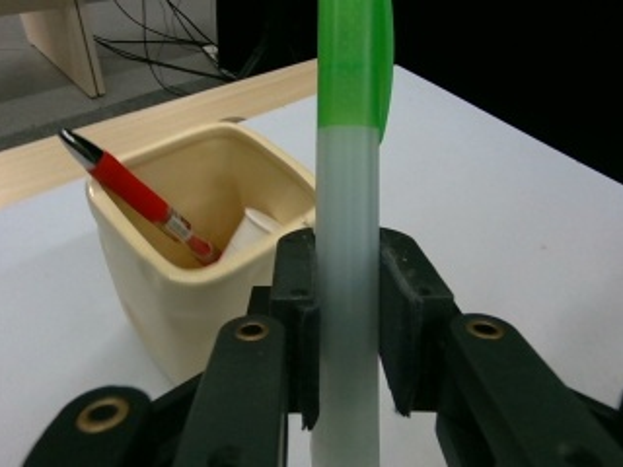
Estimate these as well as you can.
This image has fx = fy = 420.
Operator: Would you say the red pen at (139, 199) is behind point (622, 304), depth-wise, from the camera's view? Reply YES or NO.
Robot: NO
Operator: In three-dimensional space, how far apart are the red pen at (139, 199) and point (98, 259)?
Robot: I get 12.8 cm.
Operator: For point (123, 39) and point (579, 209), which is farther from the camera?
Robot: Point (123, 39) lies farther out.
